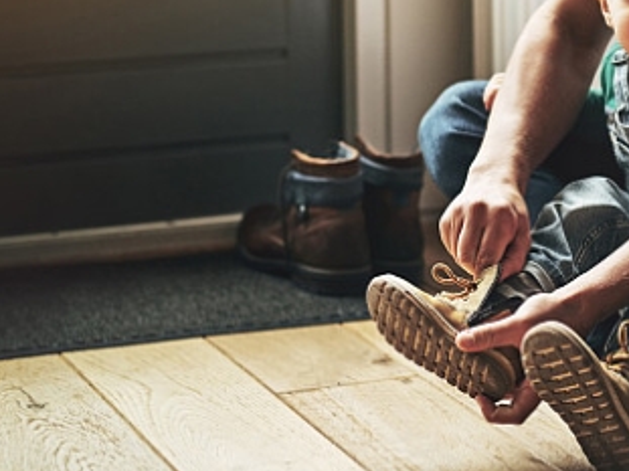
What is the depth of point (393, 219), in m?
2.645
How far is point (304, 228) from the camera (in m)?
2.580
